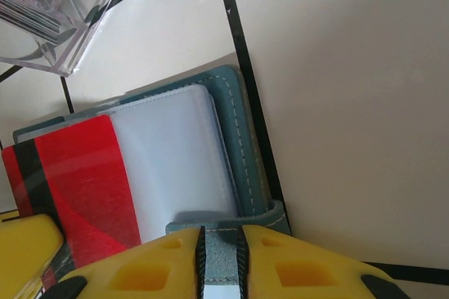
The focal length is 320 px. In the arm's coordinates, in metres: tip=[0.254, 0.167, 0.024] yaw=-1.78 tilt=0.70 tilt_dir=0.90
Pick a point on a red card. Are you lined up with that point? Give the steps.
Red card: at (68, 186)
Where the gripper would land if lowered vertically: (226, 239)
Gap right in the picture ≈ -0.076 m
Gap up in the picture ≈ 0.003 m
Picture right, in the arm's axes = (cos(yaw), sin(yaw)) = (cos(-1.78), sin(-1.78)) = (-0.208, -0.978)
Picture up, in the arm's axes = (-sin(yaw), cos(yaw)) = (0.978, -0.208)
Move = gap right × picture right + gap up × picture up = -0.076 × (-0.208, -0.978) + 0.003 × (0.978, -0.208) = (0.019, 0.074) m
Target = tip + move = (0.254, 0.167) + (0.019, 0.074) = (0.273, 0.241) m
Length of the move = √(0.019² + 0.074²) = 0.076 m
Lined up (within 0.02 m)? 0.076 ≥ 0.02, so no
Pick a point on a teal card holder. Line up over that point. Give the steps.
Teal card holder: at (244, 162)
Where the gripper would land if lowered vertically: (226, 239)
Gap right in the picture ≈ 0.003 m
Gap up in the picture ≈ 0.023 m
Picture right, in the arm's axes = (cos(yaw), sin(yaw)) = (cos(-1.78), sin(-1.78)) = (-0.208, -0.978)
Picture up, in the arm's axes = (-sin(yaw), cos(yaw)) = (0.978, -0.208)
Move = gap right × picture right + gap up × picture up = 0.003 × (-0.208, -0.978) + 0.023 × (0.978, -0.208) = (0.022, -0.008) m
Target = tip + move = (0.254, 0.167) + (0.022, -0.008) = (0.276, 0.159) m
Length of the move = √(0.022² + (-0.008)²) = 0.023 m
Already lined up (within 0.02 m)? 0.023 ≥ 0.02, so no
